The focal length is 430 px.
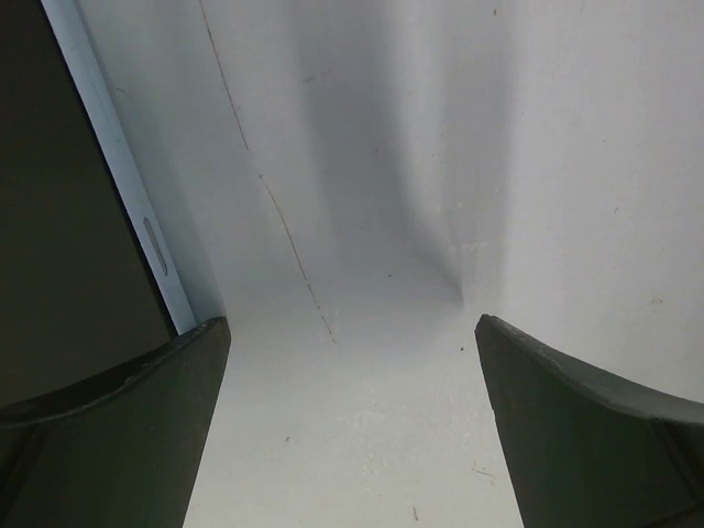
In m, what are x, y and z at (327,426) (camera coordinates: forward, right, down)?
(0.177, -0.012, 0.066)

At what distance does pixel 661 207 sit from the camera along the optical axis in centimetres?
15.6

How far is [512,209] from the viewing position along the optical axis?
5.84 inches

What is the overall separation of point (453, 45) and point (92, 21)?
98 mm

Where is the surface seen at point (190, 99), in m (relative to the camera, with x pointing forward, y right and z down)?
(0.121, -0.047, -0.048)

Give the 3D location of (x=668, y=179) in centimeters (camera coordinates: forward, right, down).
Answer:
(15.2, 11.1, -3.1)

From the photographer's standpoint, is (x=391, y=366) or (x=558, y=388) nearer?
(x=558, y=388)

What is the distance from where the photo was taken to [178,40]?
0.377 feet

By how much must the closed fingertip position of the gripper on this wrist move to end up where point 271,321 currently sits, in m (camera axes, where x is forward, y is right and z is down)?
(0.004, -0.028, 0.002)

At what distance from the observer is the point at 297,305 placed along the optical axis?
0.153 metres

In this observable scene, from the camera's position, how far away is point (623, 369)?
186 mm

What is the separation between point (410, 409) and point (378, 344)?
1.45 inches

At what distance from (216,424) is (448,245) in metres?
0.113

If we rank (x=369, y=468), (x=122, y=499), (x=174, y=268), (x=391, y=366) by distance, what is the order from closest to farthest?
(x=122, y=499), (x=174, y=268), (x=391, y=366), (x=369, y=468)

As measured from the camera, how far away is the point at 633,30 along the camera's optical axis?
12.9cm

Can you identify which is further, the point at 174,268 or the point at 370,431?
the point at 370,431

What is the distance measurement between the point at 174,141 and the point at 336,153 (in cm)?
4.8

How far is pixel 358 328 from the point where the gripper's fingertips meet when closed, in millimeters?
12

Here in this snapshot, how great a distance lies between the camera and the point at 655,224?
0.159 meters

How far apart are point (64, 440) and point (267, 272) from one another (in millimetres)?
84

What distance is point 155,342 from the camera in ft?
0.456

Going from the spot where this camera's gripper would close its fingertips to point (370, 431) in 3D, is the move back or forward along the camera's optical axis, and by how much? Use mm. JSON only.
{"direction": "forward", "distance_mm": 32}

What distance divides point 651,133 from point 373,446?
6.25 inches

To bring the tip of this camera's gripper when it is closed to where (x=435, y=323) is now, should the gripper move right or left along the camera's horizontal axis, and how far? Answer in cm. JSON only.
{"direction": "right", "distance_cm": 3.2}

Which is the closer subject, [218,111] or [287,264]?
[218,111]

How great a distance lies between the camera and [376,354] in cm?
16.6

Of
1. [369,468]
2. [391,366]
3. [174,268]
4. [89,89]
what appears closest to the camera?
[89,89]
